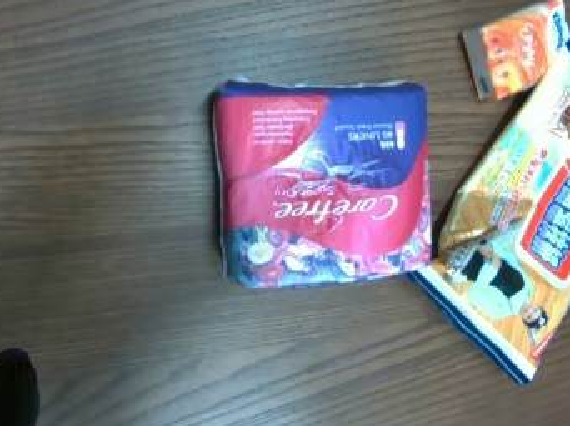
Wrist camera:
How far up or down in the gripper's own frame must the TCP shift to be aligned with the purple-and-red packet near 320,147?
4.6cm down
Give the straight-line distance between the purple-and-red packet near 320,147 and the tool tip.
~23.1cm
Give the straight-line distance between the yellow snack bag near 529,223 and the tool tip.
~33.2cm
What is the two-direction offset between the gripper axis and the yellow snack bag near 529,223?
15.7cm right; 12.1cm down
